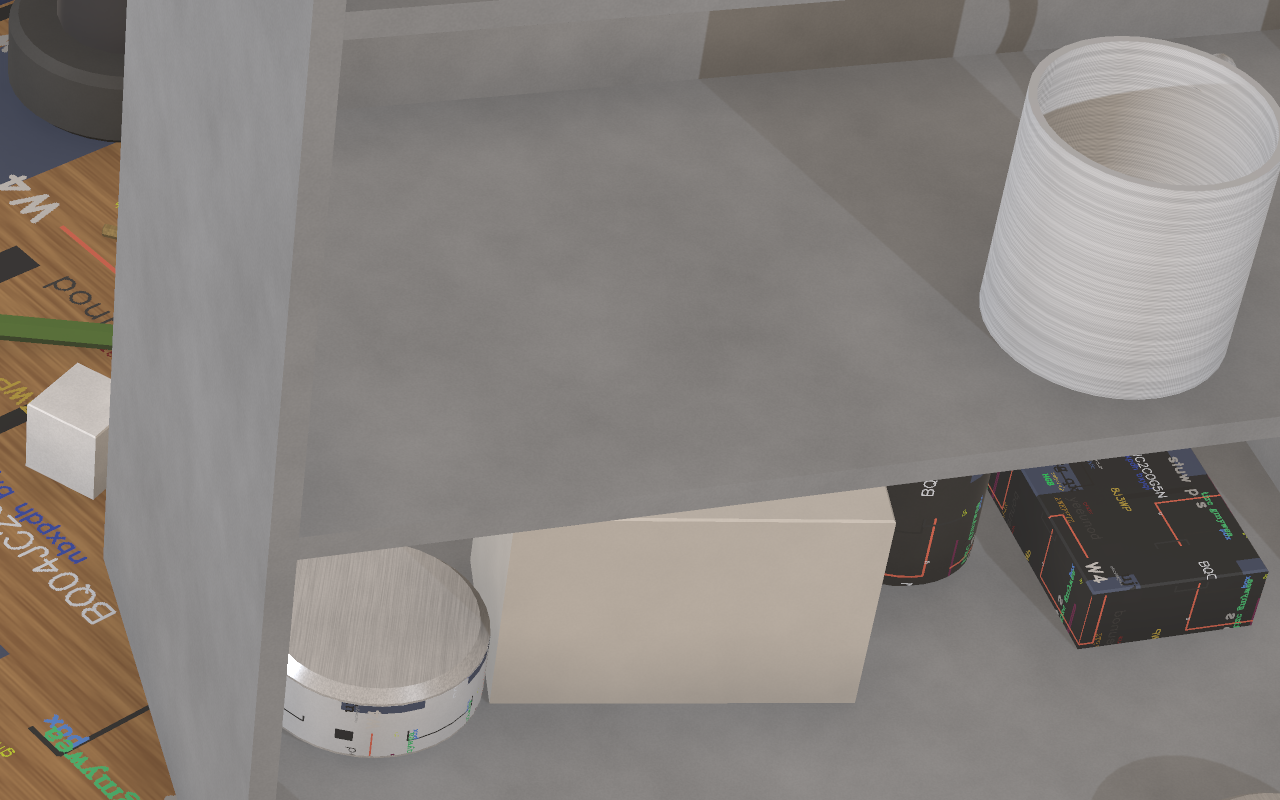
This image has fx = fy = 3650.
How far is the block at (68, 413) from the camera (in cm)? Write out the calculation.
True size ≈ 4.5 cm
Edge pixels: (65, 485), (70, 369)
Size in pixels = sqrt((70 - 65)^2 + (485 - 369)^2) = 116 px
Distance from the camera = focal length * true size / size in pixels = 3650 * 4.5 / 116 = 141.6 cm
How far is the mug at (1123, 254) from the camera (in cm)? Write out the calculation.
True size ≈ 12.1 cm
Edge pixels: (1090, 394), (1174, 43)
Size in pixels = sqrt((1174 - 1090)^2 + (394 - 43)^2) = 361 px
Distance from the camera = focal length * true size / size in pixels = 3650 * 12.1 / 361 = 122.3 cm
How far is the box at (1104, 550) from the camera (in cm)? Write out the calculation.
True size ≈ 8.4 cm
Edge pixels: (1028, 561), (1243, 532)
Size in pixels = sqrt((1243 - 1028)^2 + (561 - 532)^2) = 217 px
Distance from the camera = focal length * true size / size in pixels = 3650 * 8.4 / 217 = 141.3 cm
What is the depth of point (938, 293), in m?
1.240
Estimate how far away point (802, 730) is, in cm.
134.5
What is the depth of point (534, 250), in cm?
123.0
